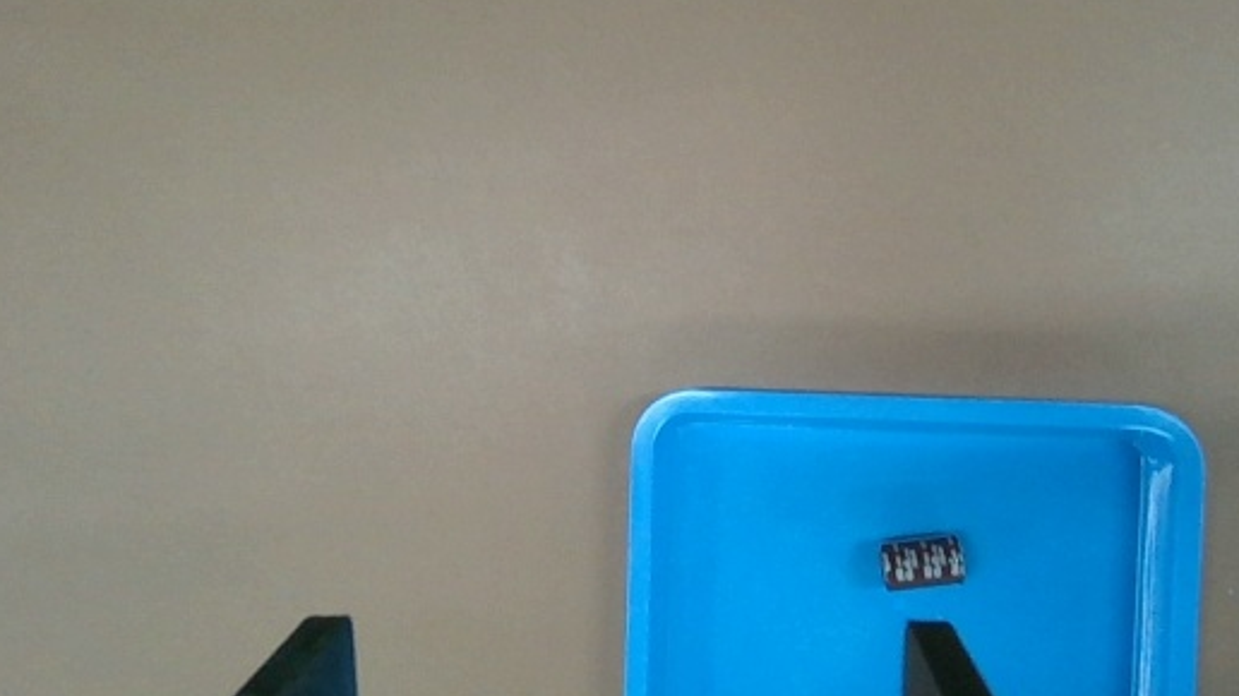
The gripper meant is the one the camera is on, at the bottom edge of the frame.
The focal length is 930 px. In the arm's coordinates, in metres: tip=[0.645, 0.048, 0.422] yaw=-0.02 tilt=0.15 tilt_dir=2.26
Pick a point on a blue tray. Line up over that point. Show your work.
Blue tray: pixel (767, 493)
Going straight down, the gripper lands at: (739, 436)
Error right in the picture: about 0.017 m
Error up in the picture: about -0.036 m
Picture right, in the arm's axes = (cos(yaw), sin(yaw)) = (cos(-0.02), sin(-0.02)) = (1.000, -0.020)
Picture up, in the arm's axes = (-sin(yaw), cos(yaw)) = (0.020, 1.000)
Move = error right * picture right + error up * picture up = 0.017 * (1.000, -0.020) + (-0.036) * (0.020, 1.000) = (0.016, -0.036) m
Target = tip + move = (0.645, 0.048) + (0.016, -0.036) = (0.661, 0.012) m
Length of the move = sqrt(0.016^2 + (-0.036)^2) = 0.039 m
Already lined up (within 0.02 m)? 0.039 >= 0.02, so no
